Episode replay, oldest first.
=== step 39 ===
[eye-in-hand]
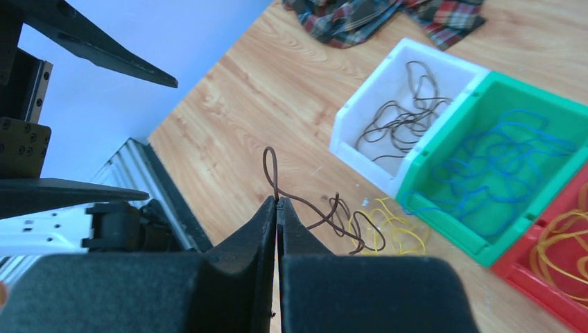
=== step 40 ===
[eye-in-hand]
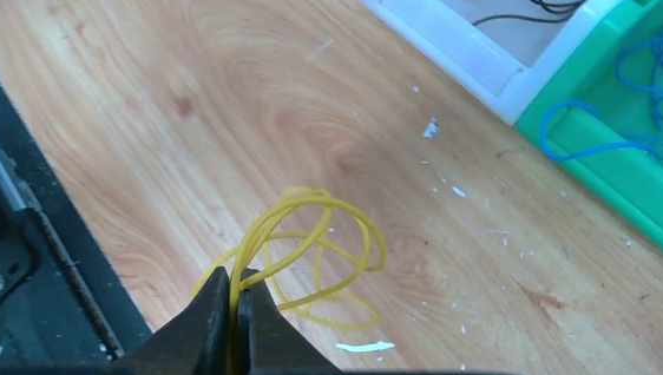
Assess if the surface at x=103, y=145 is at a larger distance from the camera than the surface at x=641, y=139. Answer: yes
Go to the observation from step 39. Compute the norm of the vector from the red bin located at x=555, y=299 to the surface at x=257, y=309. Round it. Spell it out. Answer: thirty-four centimetres
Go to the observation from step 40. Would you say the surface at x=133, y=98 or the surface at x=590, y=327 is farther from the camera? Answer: the surface at x=133, y=98
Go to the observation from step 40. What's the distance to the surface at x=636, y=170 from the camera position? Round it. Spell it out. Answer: twenty-five centimetres
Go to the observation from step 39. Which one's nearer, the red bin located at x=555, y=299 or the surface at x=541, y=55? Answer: the red bin located at x=555, y=299
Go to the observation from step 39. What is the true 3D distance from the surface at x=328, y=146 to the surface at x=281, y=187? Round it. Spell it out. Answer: ten centimetres
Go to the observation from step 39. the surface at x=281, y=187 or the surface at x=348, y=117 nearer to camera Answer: the surface at x=348, y=117
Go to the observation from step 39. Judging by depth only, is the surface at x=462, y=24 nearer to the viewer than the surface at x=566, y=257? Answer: no
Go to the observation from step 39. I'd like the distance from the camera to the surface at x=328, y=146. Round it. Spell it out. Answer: forty-eight centimetres
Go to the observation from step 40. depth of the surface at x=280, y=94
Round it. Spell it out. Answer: thirty-five centimetres
